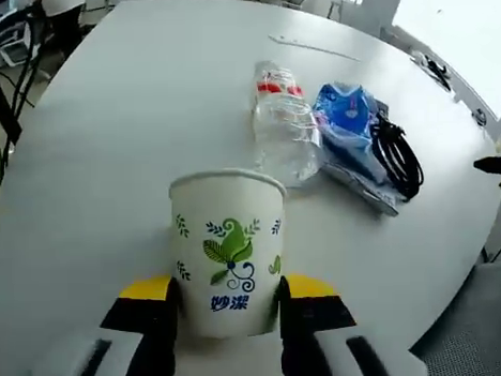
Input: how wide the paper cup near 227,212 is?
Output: ~5.1 cm.
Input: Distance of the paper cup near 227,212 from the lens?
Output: ~9.4 cm.
